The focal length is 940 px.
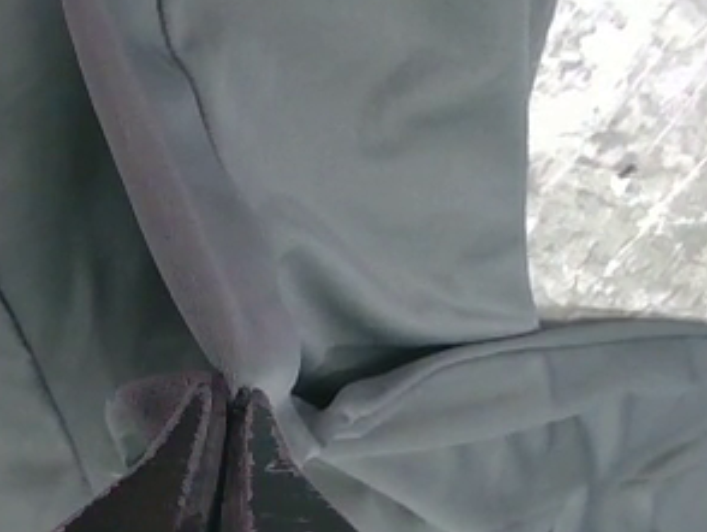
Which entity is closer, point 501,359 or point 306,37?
point 306,37

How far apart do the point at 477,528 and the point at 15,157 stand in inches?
9.24

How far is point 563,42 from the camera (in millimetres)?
332

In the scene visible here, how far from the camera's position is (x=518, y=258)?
0.345 m

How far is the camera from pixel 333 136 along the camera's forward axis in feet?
0.950

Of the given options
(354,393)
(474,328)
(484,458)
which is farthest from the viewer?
(484,458)

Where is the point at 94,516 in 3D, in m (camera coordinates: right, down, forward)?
(-0.025, 0.024, 0.090)

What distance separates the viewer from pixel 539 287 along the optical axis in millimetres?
371

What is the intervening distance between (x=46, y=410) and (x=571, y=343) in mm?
208

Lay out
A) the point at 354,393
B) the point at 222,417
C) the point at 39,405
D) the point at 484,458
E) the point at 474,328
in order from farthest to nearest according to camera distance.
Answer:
1. the point at 484,458
2. the point at 474,328
3. the point at 354,393
4. the point at 39,405
5. the point at 222,417

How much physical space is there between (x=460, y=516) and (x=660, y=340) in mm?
120

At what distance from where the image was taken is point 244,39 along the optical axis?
26.4 centimetres

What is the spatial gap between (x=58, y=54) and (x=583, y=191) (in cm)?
20.5

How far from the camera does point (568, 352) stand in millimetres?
383

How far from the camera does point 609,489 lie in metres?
0.435

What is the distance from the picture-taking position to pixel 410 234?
1.037 ft

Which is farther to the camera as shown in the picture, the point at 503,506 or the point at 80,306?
the point at 503,506

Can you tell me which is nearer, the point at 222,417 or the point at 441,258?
the point at 222,417

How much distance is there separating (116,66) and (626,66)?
19.6cm

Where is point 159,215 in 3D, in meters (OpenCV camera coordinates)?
(-0.052, -0.013, 0.250)

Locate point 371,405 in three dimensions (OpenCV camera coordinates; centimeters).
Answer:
(0.6, 4.7, 31.6)

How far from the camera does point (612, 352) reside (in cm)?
40.0

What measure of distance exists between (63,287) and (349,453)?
116 millimetres
